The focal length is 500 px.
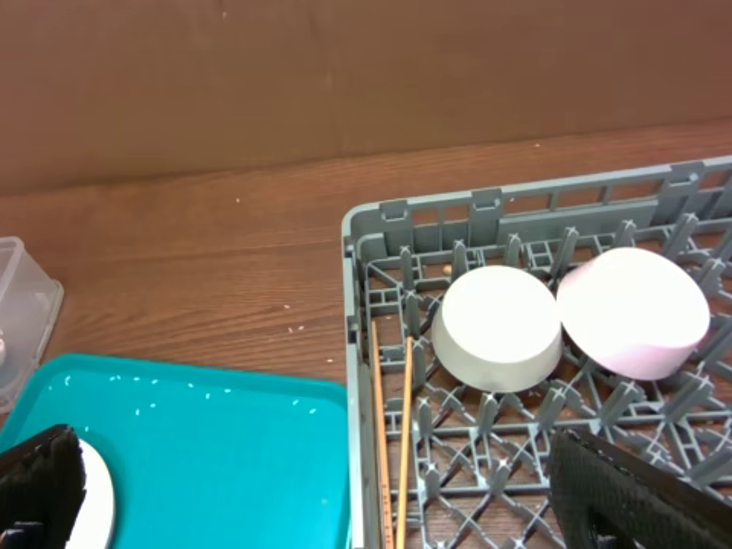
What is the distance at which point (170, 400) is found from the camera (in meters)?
0.53

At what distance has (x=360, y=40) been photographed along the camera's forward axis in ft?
1.92

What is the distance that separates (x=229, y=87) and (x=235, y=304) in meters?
0.29

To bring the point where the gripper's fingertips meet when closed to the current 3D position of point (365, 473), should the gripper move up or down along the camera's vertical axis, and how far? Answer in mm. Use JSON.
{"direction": "down", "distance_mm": 120}

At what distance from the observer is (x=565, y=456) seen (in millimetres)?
94

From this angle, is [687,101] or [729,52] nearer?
[729,52]

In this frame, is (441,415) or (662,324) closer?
(662,324)

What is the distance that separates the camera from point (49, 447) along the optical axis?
0.08 m

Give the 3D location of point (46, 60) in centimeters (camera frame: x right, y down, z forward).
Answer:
(-41.8, -28.1, 60.2)

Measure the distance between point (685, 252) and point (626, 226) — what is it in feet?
0.27

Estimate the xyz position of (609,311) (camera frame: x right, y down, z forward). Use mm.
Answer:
(199, 31, 428)

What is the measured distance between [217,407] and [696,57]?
679 millimetres

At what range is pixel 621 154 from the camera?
0.67 meters

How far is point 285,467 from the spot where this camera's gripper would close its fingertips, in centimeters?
41.9

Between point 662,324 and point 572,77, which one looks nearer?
point 662,324

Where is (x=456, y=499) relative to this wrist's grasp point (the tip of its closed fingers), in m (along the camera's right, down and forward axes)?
(0.088, 0.163, 0.349)

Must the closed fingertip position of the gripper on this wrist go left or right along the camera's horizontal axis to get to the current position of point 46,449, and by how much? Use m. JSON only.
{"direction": "left", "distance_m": 0.044}

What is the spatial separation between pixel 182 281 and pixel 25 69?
1.164 feet

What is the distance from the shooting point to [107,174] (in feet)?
2.50

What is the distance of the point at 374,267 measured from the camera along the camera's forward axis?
0.59 m

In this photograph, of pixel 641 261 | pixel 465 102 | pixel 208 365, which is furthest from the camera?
pixel 465 102

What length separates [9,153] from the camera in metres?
0.73

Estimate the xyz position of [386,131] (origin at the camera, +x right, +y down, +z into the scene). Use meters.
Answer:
(0.027, -0.199, 0.695)

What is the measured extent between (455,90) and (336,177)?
0.20 m

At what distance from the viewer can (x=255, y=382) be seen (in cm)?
52.6

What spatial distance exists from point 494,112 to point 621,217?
220mm

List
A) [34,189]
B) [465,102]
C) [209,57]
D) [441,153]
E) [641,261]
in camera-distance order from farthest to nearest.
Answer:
[34,189], [441,153], [465,102], [209,57], [641,261]
